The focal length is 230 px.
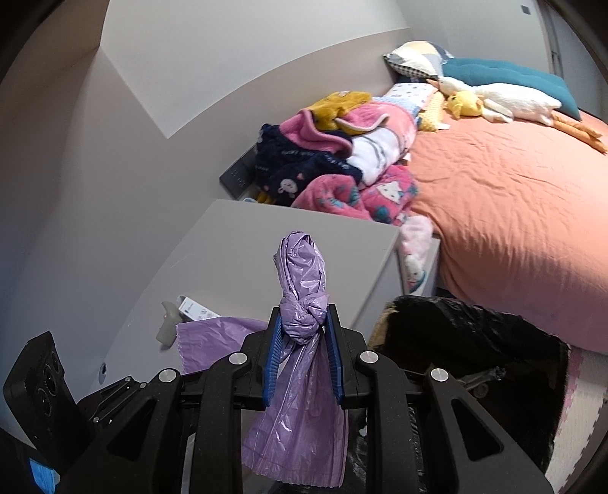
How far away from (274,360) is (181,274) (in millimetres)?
439

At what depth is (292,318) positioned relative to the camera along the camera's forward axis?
116mm

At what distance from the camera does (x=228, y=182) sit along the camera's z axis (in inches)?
23.98

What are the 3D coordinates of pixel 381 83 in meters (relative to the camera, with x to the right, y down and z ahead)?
(0.467, -1.042, 1.078)

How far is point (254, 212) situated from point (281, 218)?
83 millimetres

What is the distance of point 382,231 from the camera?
0.967ft

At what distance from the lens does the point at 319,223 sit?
356 millimetres

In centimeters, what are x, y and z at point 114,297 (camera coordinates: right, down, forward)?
(-47.3, 10.4, 43.4)

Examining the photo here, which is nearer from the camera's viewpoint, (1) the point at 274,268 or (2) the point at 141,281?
(1) the point at 274,268

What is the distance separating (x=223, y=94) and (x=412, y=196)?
24.09 inches

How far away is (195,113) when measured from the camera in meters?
0.473

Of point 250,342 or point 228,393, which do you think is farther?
point 250,342

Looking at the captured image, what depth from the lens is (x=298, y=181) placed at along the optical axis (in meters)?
0.525

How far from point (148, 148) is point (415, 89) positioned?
1349mm

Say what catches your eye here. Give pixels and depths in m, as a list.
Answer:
- purple bag (300, 380): 0.105 m
- bin (475, 342): 0.262 m

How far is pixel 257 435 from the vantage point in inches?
3.31

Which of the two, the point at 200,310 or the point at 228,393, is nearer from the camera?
the point at 228,393

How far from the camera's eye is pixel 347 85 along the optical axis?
34.19 inches
